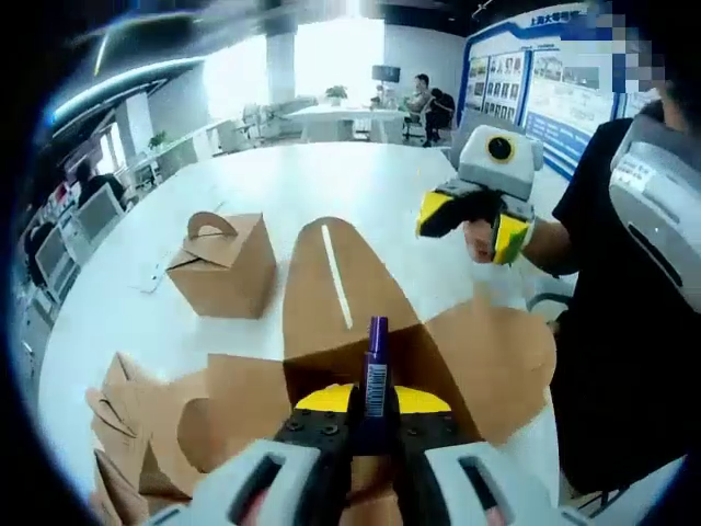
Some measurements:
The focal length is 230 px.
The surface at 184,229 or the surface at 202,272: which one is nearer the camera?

The surface at 202,272.

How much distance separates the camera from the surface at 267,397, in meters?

0.110 m.

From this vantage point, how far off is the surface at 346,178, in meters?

0.503 m.

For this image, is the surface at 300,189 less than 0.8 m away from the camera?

Yes.

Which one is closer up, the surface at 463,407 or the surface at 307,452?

The surface at 307,452.

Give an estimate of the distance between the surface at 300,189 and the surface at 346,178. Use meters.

0.113 m.

